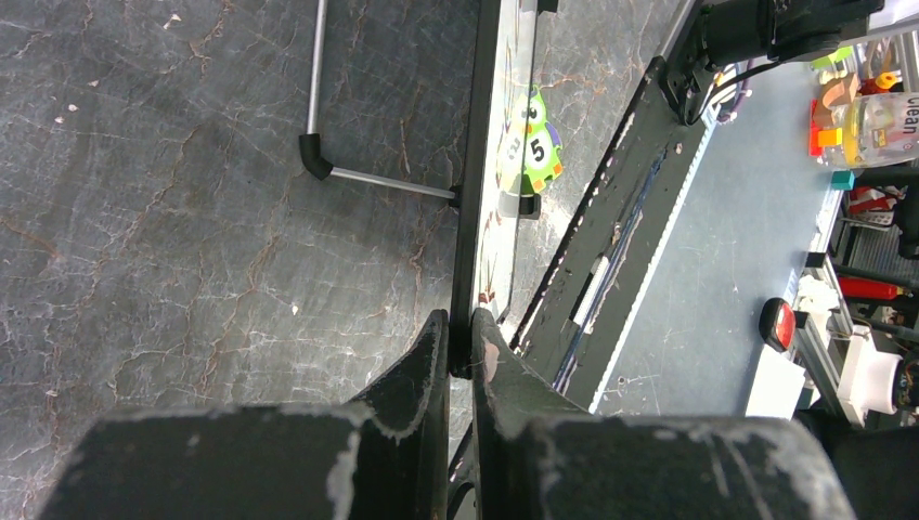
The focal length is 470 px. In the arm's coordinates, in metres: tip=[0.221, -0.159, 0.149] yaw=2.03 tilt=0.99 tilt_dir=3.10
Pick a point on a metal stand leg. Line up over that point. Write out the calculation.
Metal stand leg: pixel (316, 165)
Spot straight below the gripper: (314, 283)
Offset right in the picture ≈ 0.002 m
Offset up in the picture ≈ 0.066 m
Picture right, in the arm's axes = (cos(yaw), sin(yaw)) = (cos(2.03), sin(2.03)) = (-0.443, 0.896)
Picture up, in the arm's axes = (-sin(yaw), cos(yaw)) = (-0.896, -0.443)
Move = offset right · picture right + offset up · picture up = 0.002 · (-0.443, 0.896) + 0.066 · (-0.896, -0.443) = (-0.060, -0.027) m
Goal = tip + move = (0.221, -0.159) + (-0.060, -0.027) = (0.161, -0.186) m
Distance to move = √((-0.060)² + (-0.027)²) = 0.066 m
Lined up before moving (within 0.02 m)? 0.066 ≥ 0.02, so no
